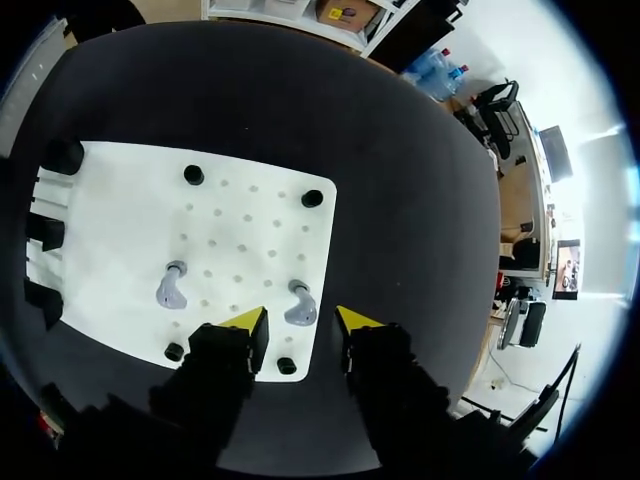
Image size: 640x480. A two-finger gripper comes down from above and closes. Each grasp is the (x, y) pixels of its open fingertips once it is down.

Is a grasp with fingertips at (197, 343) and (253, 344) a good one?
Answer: No

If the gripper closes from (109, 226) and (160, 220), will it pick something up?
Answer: No

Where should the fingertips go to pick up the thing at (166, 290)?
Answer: [[154, 290], [202, 272]]

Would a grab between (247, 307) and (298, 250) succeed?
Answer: No

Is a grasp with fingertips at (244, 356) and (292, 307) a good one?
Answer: No

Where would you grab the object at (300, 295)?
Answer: [[272, 327], [322, 274]]

